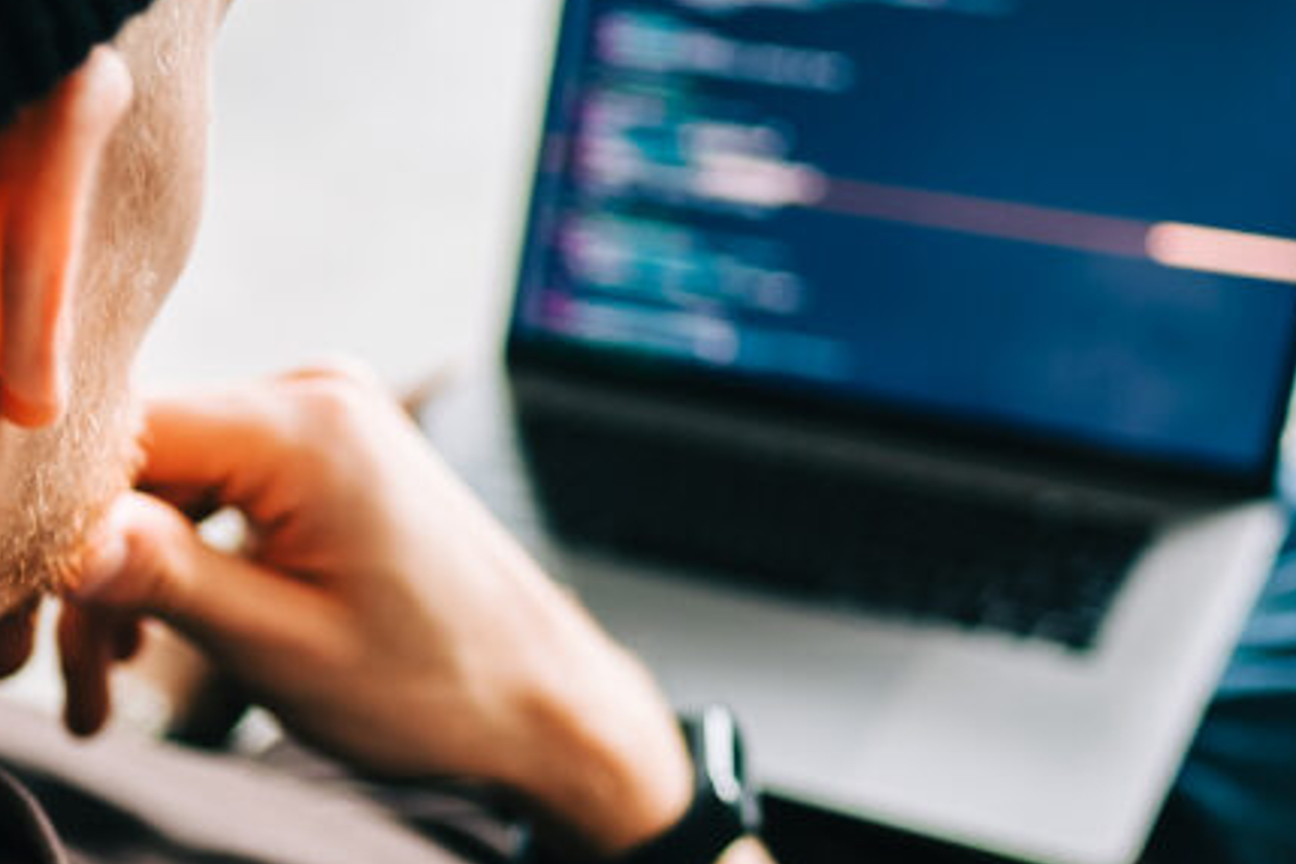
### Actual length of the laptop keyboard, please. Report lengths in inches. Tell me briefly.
Around 9.0 inches long.

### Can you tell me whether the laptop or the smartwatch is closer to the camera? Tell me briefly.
Going with the smartwatch.

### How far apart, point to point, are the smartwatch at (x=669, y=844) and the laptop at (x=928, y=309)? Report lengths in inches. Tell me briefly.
Close to 14.3 inches.

